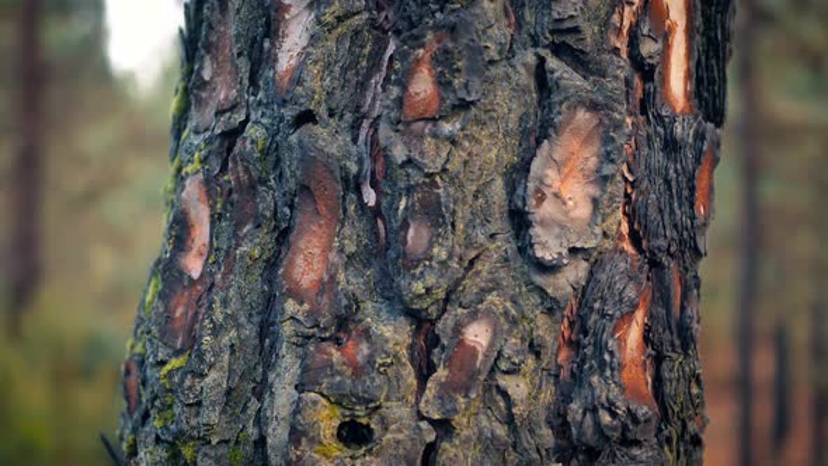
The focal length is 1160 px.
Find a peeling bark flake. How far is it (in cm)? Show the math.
Location: (564, 185)
Endpoints: (546, 263), (583, 108)
Apparent span = √((583 - 546)² + (263 - 108)²) = 159 px
True span ≈ 9.0 cm
Depth = focal length × true span / apparent span = 1160 × 9.0 / 159 = 65.7 cm
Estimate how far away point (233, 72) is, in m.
0.695
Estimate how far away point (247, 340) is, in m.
0.665
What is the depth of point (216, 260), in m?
0.682
